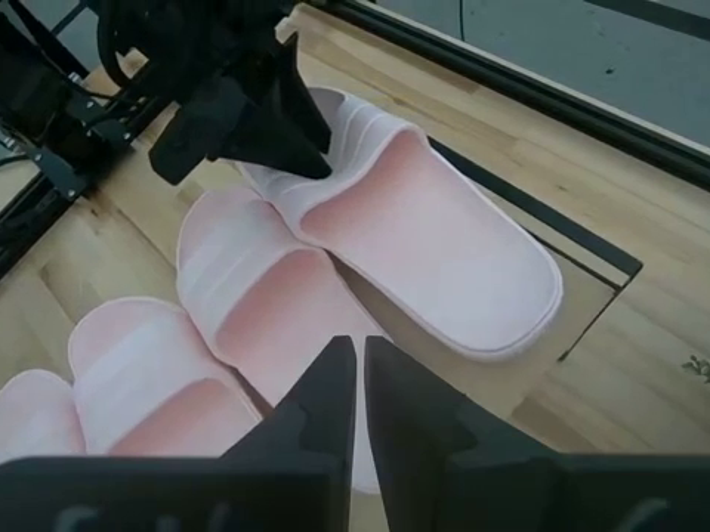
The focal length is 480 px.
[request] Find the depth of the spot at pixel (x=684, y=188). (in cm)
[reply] around 46.1 centimeters
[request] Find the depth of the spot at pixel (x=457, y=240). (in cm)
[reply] around 33.8 centimeters
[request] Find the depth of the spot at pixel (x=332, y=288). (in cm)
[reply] around 35.6 centimeters
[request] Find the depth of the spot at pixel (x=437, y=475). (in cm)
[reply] around 6.5 centimeters
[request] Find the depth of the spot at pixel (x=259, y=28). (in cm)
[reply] around 27.3 centimeters
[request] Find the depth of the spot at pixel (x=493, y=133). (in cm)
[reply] around 52.9 centimeters
